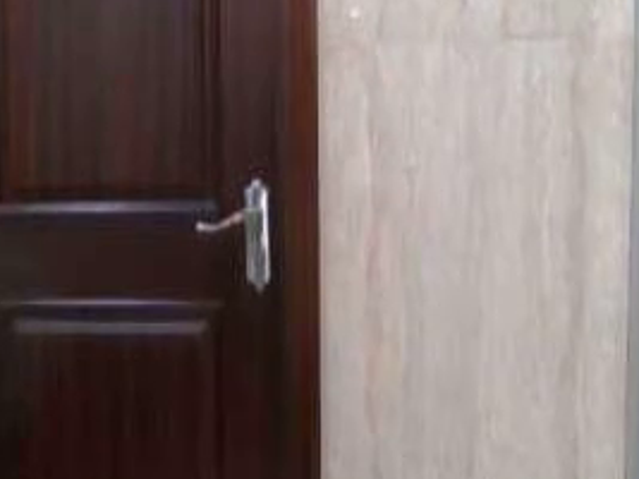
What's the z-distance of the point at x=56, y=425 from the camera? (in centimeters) 143.2
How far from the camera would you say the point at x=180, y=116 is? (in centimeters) 140.2
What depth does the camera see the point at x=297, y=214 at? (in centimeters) 128.4
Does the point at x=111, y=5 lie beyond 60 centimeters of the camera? yes
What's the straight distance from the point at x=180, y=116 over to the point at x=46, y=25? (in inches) 11.2
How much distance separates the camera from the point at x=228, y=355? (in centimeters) 140.8
